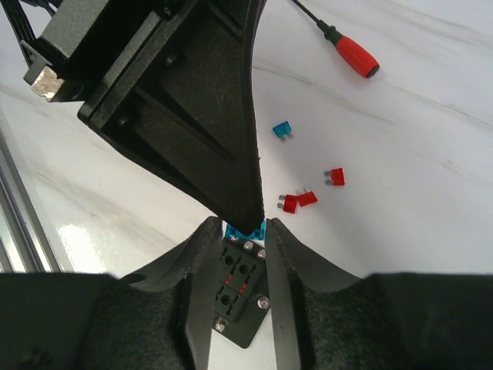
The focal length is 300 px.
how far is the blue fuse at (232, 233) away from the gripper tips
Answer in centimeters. around 0.5 cm
